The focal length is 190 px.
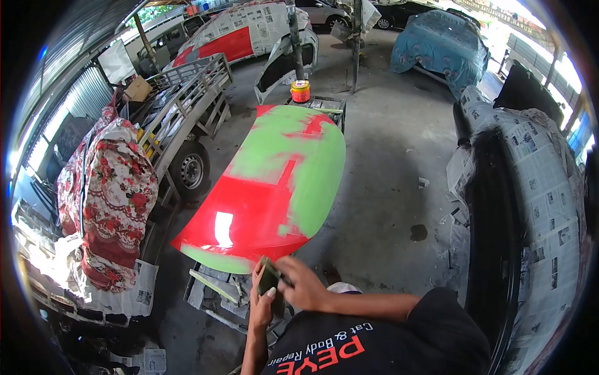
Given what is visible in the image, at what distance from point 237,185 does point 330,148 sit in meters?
0.556

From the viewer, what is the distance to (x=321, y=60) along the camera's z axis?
279.9 cm

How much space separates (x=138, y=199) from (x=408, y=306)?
1.518 m

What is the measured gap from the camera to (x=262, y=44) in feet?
10.091

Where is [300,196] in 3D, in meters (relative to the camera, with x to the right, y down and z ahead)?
(-0.025, 0.023, 0.913)

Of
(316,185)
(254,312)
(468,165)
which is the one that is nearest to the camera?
(254,312)

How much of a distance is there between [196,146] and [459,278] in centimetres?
293.8

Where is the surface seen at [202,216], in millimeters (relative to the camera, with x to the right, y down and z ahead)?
(-581, 142, 967)

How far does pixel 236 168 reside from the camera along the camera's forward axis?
1.061 metres

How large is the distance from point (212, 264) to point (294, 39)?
2.645m

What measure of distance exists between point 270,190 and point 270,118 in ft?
2.093

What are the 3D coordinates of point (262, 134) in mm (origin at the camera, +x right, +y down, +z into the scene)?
(-271, -365, 1177)

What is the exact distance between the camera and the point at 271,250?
0.847m

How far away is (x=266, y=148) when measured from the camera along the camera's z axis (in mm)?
1103

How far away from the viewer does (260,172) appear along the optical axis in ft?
3.314

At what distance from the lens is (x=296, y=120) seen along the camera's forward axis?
1240 millimetres

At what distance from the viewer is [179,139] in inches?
52.94

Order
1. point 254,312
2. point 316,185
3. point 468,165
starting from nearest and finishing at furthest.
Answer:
point 254,312 < point 316,185 < point 468,165

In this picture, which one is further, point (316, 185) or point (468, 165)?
point (468, 165)

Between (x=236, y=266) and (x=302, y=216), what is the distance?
0.408m

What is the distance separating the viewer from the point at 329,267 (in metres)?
1.489
